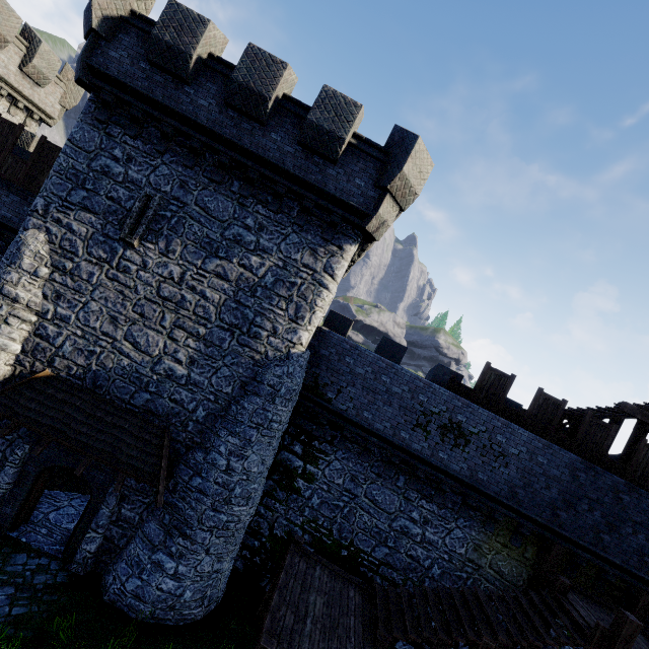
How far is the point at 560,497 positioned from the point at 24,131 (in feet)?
95.7

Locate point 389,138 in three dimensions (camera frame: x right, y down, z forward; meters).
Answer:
(2.14, -6.07, 10.59)

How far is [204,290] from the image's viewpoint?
34.8 feet

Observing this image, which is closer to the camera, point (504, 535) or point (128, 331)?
point (128, 331)

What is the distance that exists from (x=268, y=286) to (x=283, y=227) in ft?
6.58

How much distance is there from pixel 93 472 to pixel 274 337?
7289 millimetres

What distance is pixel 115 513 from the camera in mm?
10562

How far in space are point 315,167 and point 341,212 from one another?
1.59 meters

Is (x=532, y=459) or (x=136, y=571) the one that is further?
(x=532, y=459)

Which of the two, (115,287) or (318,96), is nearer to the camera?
(318,96)

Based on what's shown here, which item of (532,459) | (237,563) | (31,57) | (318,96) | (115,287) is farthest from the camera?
(31,57)

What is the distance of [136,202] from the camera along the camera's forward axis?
33.9 feet

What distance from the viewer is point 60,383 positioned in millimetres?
10195

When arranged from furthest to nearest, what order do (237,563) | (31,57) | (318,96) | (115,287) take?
(31,57) → (237,563) → (115,287) → (318,96)

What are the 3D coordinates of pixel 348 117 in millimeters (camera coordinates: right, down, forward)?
(718, -6251, 9781)

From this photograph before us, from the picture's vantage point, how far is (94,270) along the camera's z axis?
34.2 ft

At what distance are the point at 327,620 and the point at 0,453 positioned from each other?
36.7 feet

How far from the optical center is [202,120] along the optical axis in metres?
10.1

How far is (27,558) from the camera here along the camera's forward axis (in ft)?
32.9

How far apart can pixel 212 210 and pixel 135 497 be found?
970 cm

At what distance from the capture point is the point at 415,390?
11883mm

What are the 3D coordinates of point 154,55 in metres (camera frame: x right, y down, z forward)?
(-5.03, -7.98, 9.62)

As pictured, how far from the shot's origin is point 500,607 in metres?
9.45
